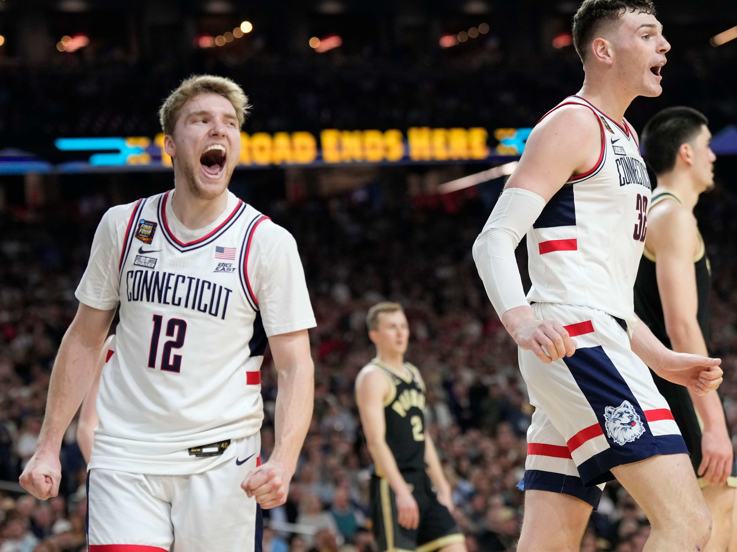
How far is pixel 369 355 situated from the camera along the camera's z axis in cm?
1819

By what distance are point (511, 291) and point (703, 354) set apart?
1.62 metres

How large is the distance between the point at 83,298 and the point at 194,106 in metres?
0.85

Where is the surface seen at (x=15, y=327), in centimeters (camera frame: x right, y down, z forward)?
(-593, 86, 1878)

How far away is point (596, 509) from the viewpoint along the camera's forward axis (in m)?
4.95

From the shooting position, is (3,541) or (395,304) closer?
(395,304)

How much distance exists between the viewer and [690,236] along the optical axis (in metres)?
5.26

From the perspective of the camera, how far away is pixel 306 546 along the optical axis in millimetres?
11690

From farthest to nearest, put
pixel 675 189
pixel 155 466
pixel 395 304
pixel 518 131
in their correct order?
pixel 518 131 → pixel 395 304 → pixel 675 189 → pixel 155 466

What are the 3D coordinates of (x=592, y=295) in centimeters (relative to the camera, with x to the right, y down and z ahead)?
(83, 7, 416)

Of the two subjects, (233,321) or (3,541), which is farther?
(3,541)

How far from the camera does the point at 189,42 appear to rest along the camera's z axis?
30.7 metres

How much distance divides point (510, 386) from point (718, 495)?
12.1 metres

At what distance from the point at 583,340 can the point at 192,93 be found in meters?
1.76

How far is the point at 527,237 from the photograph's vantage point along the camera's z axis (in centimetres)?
436

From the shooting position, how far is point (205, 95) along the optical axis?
432 centimetres

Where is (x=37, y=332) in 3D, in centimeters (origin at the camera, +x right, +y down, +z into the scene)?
(-532, 90, 1796)

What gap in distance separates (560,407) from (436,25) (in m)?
30.1

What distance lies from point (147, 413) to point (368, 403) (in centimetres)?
402

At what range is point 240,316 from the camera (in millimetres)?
4217

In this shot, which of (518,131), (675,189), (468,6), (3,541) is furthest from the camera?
(468,6)

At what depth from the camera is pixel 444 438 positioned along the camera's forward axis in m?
14.8

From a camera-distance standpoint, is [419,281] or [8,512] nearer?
[8,512]
